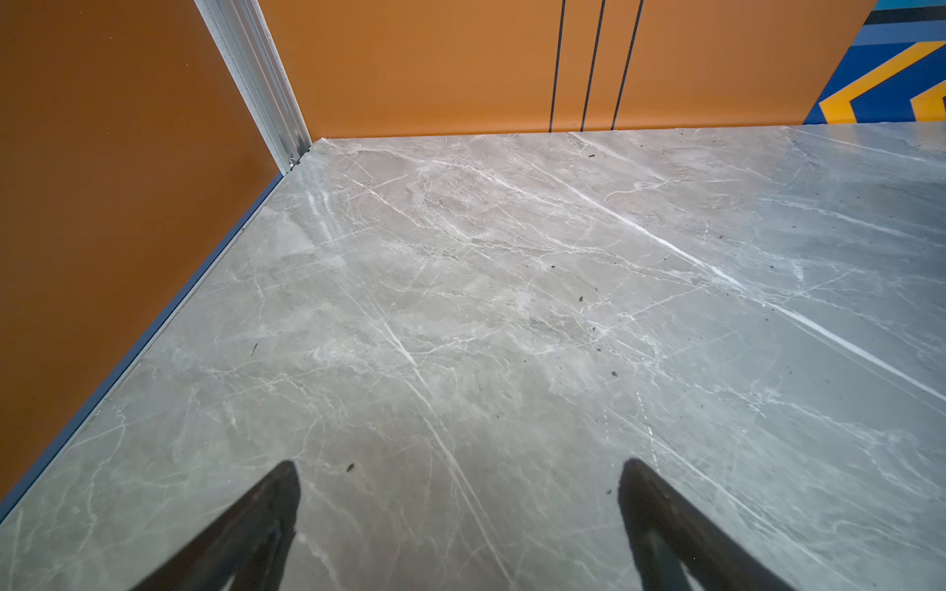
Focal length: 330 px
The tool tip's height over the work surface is 7.0 cm.
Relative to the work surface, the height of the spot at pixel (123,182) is 5.4 cm.
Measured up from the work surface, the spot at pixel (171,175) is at 3.7 cm.
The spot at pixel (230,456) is 0.0 cm above the work surface.
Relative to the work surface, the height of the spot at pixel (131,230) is 2.6 cm.
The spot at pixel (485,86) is 3.5 cm above the work surface.
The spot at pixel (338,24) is 10.2 cm above the work surface.
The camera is 17.4 cm above the work surface.
